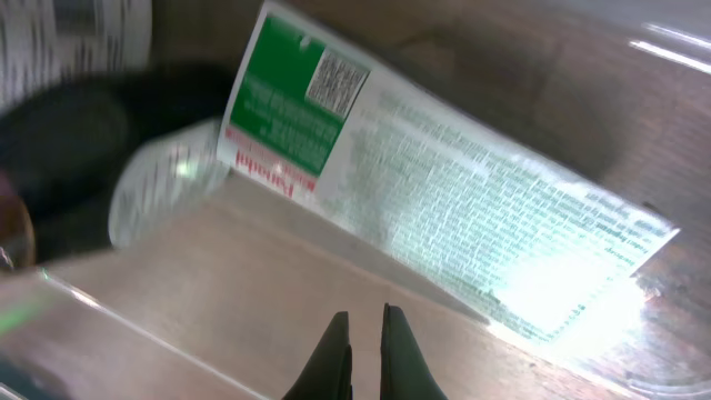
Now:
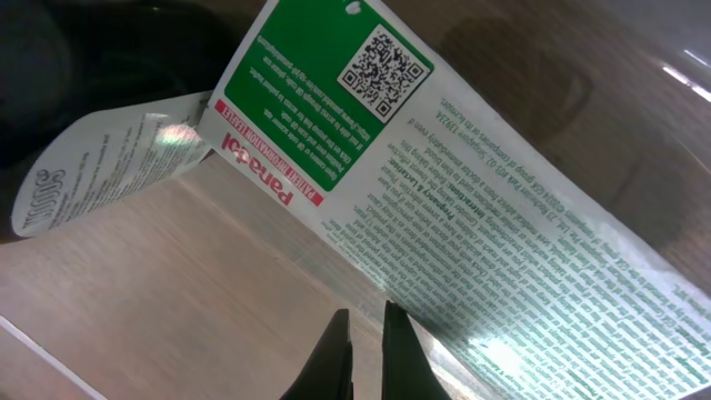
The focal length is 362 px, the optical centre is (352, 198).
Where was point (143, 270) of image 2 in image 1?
[205, 277]
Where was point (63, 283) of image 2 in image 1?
[148, 302]
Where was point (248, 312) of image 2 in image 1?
[291, 295]
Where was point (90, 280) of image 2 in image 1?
[167, 295]
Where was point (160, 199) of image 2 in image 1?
[205, 216]
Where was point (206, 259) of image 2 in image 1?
[249, 257]
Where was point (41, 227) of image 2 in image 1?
[127, 236]
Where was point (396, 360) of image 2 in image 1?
on the gripper
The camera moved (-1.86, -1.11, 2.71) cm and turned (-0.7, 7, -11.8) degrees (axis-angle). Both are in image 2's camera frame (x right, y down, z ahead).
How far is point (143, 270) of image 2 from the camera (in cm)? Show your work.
In image 1: (205, 277)
Lens distortion: small
Corrected for the turn = (205, 277) rotated by (0.7, -7, 11.8) degrees = (137, 239)
Parallax in y = 239 − 270 = -31 px
Pixels from centre = 239 − 198 = 41 px
Depth = (focal length × move down − pixels from centre × move ahead) / parallax = (362 × (-1.11) − 41 × 2.71) / (-31) = (-401.82 − 111.11) / (-31) = -512.93 / (-31) = 16.5 cm
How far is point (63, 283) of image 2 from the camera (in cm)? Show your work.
In image 1: (148, 302)
Lens distortion: small
Corrected for the turn = (148, 302) rotated by (0.7, -7, 11.8) degrees = (67, 254)
Parallax in y = 254 − 283 = -29 px
Pixels from centre = 254 − 198 = 56 px
Depth = (focal length × move down − pixels from centre × move ahead) / parallax = (362 × (-1.11) − 56 × 2.71) / (-29) = (-401.82 − 151.76) / (-29) = -553.58 / (-29) = 19.1 cm
